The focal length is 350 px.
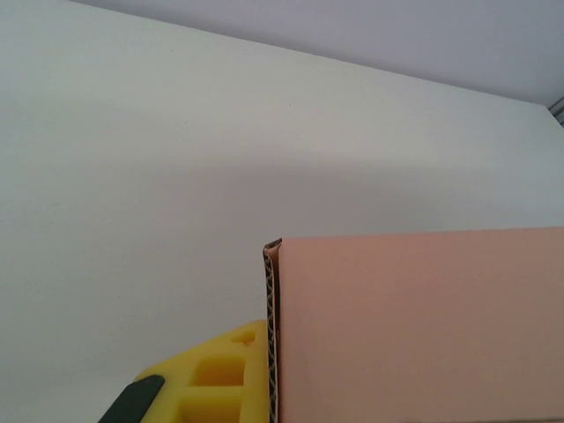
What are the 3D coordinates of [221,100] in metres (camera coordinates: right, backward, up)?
(-0.055, -0.332, 0.107)

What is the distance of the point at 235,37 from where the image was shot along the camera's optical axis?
16.14 inches

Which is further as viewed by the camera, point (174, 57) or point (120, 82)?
point (174, 57)

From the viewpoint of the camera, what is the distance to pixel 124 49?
1.064 ft

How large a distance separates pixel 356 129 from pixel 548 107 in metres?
0.482

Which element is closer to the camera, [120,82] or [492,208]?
[120,82]

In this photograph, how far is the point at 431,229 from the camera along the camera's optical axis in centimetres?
33.2

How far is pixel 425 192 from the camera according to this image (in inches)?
14.18

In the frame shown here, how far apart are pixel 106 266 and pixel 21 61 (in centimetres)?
19.6

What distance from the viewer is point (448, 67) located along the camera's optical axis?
0.506m

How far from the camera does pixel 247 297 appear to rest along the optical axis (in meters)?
0.232

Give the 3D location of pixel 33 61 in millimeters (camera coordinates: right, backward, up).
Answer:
(-202, -281, 123)

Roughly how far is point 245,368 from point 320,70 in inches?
16.19

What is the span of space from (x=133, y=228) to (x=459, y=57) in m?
0.501

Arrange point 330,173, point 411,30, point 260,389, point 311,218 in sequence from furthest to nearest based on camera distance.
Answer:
point 411,30 → point 330,173 → point 311,218 → point 260,389

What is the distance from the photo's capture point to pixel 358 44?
0.447 metres

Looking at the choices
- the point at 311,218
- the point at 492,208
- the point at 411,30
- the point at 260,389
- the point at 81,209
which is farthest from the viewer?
the point at 411,30

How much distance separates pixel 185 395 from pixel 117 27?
379mm

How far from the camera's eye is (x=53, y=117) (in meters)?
0.258

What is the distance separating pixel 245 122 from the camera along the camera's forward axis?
32.6 centimetres

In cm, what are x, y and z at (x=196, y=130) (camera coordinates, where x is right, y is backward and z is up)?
(-7.1, -29.9, 7.0)

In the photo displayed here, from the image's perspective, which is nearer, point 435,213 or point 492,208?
point 435,213

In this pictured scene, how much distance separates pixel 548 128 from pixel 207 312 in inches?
24.97
